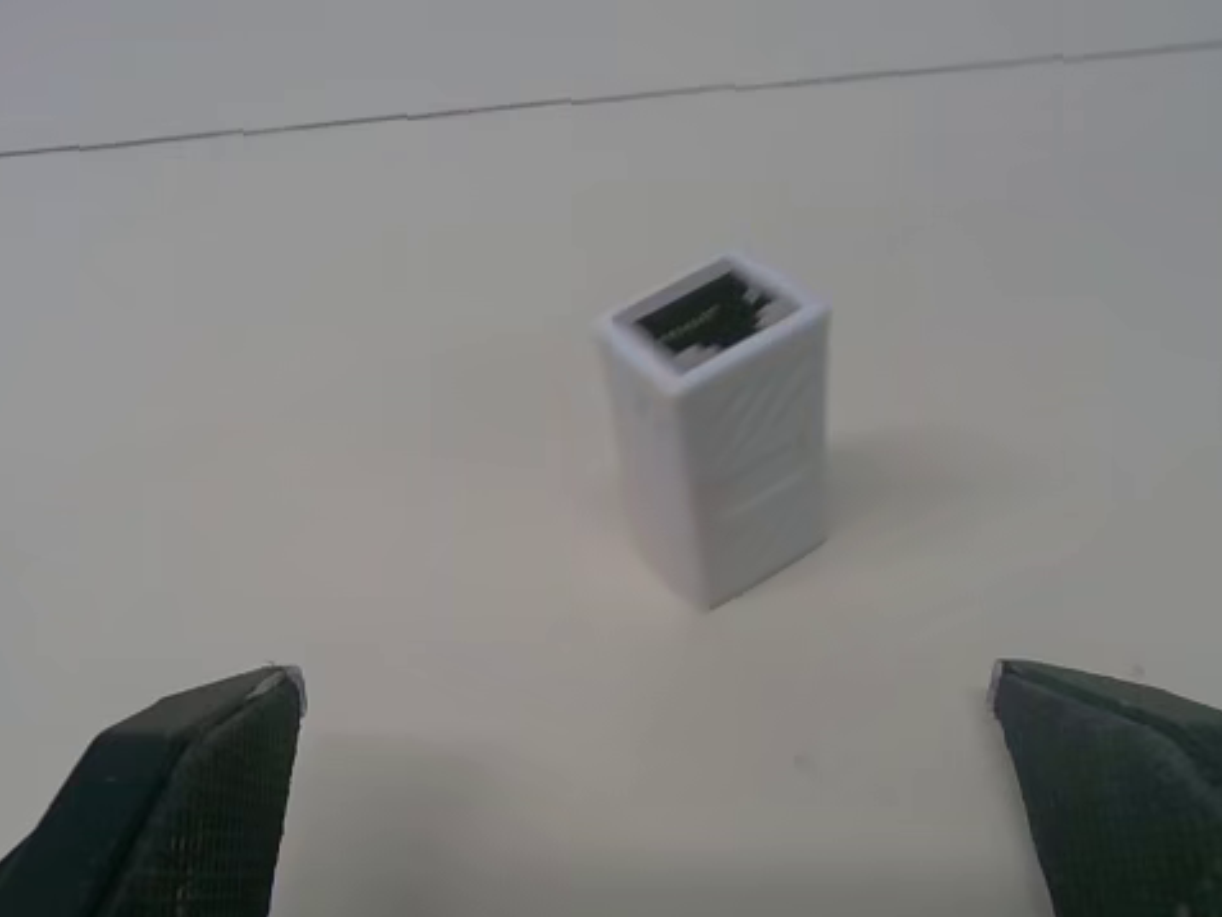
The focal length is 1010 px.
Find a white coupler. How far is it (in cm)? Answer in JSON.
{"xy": [718, 449], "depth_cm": 10.7}
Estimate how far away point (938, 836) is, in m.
0.103
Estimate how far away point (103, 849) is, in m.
0.063
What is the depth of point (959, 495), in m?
0.131
